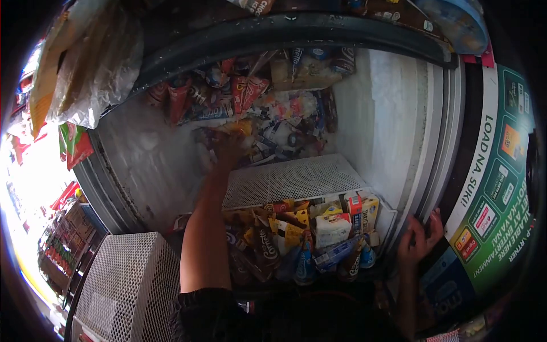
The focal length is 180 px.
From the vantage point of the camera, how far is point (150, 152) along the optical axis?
0.347 meters

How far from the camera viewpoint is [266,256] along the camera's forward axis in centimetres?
35.2

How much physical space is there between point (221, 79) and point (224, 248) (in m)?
0.349

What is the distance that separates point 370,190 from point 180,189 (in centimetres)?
53.6

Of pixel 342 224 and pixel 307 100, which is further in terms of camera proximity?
pixel 307 100

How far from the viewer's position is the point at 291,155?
0.704 metres

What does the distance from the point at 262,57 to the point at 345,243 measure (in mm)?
425

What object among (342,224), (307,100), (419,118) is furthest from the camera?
(307,100)

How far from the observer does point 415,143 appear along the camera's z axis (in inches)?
8.63

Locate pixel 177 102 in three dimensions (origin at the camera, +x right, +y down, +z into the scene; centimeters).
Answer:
(-23.0, -17.0, 34.9)

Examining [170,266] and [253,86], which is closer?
[170,266]

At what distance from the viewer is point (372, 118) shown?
0.343 meters

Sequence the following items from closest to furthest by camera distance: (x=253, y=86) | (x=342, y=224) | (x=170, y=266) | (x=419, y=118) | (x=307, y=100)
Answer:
(x=419, y=118), (x=170, y=266), (x=342, y=224), (x=253, y=86), (x=307, y=100)

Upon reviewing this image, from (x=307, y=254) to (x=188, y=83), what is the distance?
462 millimetres

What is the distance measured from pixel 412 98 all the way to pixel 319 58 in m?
0.236

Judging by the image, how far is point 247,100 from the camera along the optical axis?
1.489 feet

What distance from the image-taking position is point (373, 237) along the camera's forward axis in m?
0.361

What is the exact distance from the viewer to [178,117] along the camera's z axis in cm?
40.8

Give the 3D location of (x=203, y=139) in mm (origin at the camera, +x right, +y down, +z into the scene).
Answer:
(-260, -125, 605)

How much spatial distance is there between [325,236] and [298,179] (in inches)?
7.05

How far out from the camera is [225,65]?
1.073 feet

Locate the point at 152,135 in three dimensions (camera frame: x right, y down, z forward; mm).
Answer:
(-298, -94, 352)

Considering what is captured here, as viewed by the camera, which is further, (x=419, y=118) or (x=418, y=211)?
(x=418, y=211)
